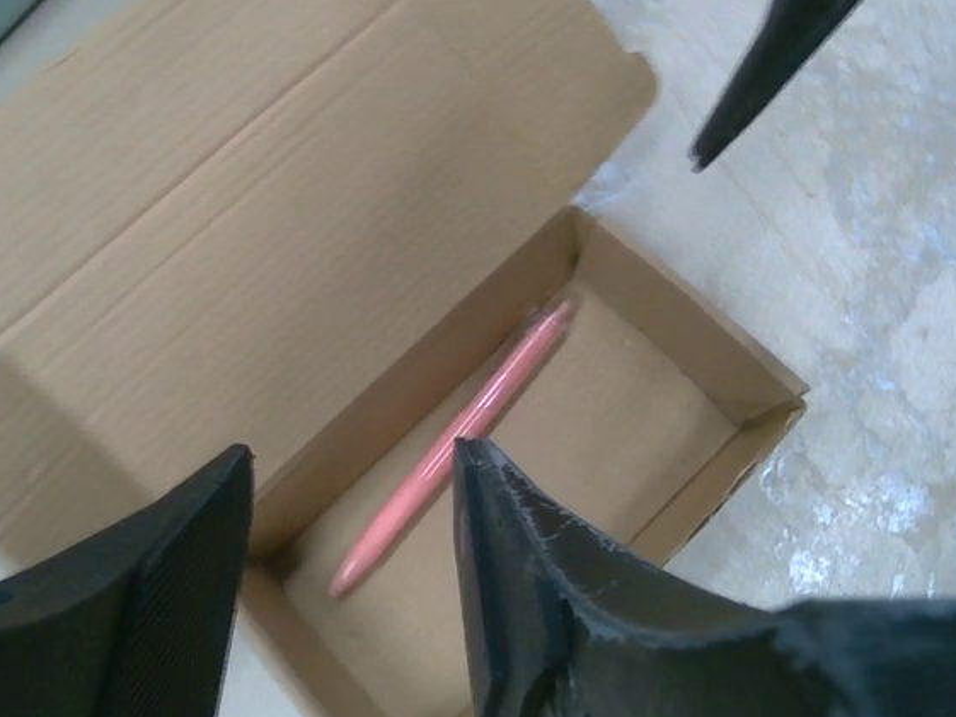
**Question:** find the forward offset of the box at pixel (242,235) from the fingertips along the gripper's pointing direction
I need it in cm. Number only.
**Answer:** 9.5

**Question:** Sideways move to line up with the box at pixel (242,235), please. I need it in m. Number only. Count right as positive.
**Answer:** -0.042

